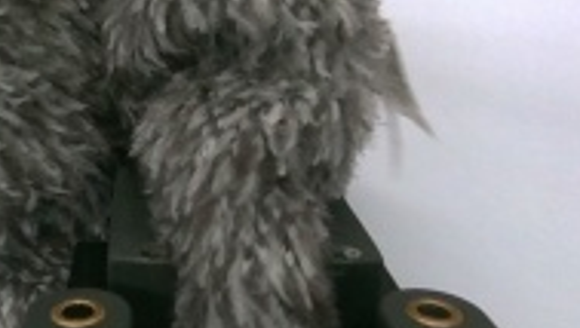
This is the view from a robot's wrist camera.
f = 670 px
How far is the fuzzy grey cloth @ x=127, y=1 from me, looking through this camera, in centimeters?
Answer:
approx. 8.7 centimeters
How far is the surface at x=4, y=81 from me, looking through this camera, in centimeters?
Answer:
approx. 8.8 centimeters
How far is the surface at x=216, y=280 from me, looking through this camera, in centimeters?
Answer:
approx. 7.7 centimeters
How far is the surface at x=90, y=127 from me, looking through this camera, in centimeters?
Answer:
approx. 9.4 centimeters
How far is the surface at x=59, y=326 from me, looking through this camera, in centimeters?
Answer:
approx. 6.8 centimeters
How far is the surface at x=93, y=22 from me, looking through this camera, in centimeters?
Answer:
approx. 9.2 centimeters
